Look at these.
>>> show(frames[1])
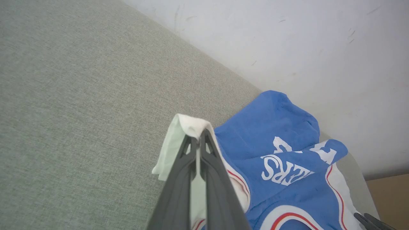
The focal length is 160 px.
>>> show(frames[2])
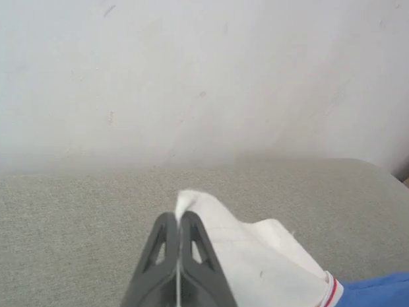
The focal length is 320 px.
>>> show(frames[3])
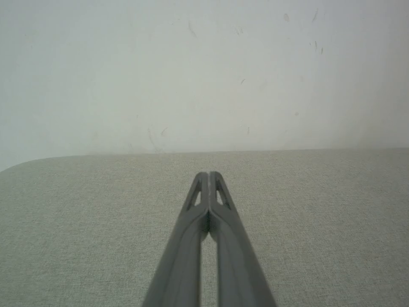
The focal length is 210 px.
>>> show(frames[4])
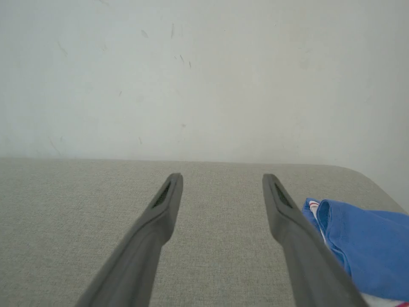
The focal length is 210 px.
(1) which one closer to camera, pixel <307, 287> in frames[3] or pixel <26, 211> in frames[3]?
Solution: Pixel <307, 287> in frames[3].
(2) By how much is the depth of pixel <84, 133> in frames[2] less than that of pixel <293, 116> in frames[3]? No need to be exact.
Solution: 5in.
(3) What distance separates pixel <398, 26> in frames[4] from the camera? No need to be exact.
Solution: 15in.
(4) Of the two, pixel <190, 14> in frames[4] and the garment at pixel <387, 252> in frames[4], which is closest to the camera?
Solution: The garment at pixel <387, 252> in frames[4].
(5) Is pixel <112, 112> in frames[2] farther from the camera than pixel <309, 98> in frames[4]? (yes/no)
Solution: No.
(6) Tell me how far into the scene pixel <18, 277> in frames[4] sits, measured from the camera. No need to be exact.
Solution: 9in.
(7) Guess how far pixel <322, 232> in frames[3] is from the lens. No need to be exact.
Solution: 10in.
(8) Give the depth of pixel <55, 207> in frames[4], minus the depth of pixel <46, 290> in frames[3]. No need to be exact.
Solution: 5in.
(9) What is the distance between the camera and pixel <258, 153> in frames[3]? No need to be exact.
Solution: 17in.
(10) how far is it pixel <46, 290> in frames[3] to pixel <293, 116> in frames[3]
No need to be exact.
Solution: 23in.
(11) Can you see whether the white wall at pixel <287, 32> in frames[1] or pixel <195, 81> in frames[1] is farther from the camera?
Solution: The white wall at pixel <287, 32> in frames[1].
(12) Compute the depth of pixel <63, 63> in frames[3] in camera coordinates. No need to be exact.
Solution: 19in.
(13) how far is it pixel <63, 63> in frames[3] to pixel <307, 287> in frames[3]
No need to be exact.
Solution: 24in.
